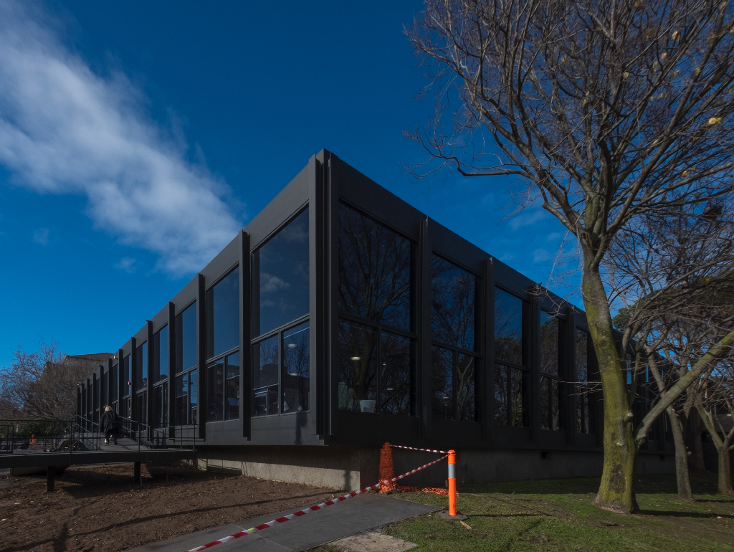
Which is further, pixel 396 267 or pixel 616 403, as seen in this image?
pixel 396 267

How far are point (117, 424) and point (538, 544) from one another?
689 inches

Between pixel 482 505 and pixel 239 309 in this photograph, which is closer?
pixel 482 505

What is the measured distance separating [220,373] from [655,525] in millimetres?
11773

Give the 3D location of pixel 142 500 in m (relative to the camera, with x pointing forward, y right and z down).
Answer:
(10.97, -4.66, 4.66)

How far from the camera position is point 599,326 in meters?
10.4

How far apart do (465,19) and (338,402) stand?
7760 mm

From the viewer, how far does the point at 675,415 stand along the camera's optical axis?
52.5ft

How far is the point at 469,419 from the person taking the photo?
14.4 metres

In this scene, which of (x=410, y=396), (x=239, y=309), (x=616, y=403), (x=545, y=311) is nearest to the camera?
(x=616, y=403)

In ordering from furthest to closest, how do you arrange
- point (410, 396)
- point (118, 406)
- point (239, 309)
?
point (118, 406), point (239, 309), point (410, 396)

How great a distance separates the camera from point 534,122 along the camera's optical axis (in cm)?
1038

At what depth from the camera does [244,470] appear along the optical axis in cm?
1561

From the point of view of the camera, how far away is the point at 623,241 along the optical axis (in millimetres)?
12602

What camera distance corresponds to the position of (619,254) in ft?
42.5

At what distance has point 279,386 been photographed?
1230 centimetres

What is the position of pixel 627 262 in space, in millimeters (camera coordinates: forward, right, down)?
(12781, 6290, -320)

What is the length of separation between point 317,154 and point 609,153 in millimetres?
5612

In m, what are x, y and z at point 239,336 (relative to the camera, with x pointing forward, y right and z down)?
(14.17, -3.41, 1.62)

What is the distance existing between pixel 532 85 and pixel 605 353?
5.50 metres

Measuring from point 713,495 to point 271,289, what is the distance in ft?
50.2

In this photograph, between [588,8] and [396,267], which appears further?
[396,267]

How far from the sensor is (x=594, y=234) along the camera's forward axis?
10.5 meters
